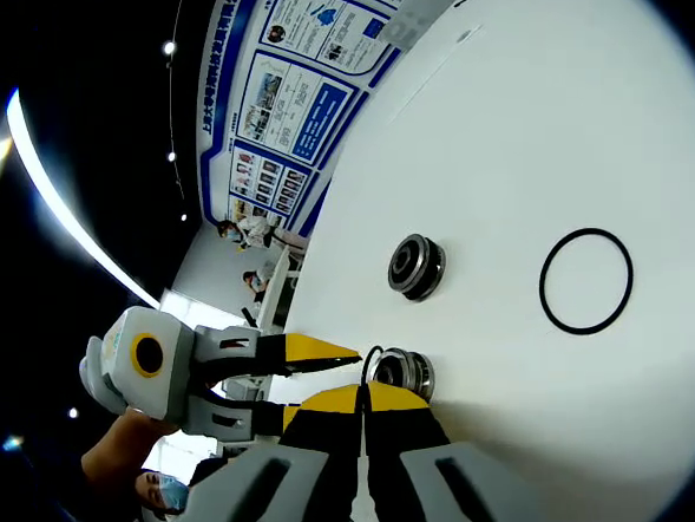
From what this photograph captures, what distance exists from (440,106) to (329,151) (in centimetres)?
257.5

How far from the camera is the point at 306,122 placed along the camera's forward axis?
7.452 feet

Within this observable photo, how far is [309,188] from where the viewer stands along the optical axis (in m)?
3.13

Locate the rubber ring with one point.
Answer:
(372, 358)

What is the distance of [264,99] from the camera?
80.50 inches

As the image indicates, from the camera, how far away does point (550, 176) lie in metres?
0.09

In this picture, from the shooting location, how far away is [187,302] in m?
3.54

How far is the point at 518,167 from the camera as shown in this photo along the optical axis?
11.4 centimetres

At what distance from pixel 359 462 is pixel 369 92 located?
2.43 m

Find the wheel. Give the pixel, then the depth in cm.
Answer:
[404,372], 12.0 cm

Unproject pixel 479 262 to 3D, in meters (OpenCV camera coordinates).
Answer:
(0.073, 0.001, 0.125)

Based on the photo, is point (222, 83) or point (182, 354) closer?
point (182, 354)

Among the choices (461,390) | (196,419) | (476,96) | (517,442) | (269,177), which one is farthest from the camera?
(269,177)

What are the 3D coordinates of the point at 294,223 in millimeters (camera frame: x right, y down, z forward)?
(-834, -581, 3825)

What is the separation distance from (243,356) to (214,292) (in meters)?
4.25

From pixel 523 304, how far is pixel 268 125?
2855mm

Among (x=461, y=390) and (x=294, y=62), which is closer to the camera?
(x=461, y=390)

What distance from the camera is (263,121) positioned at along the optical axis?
228.3 centimetres

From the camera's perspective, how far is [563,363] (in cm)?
6.0
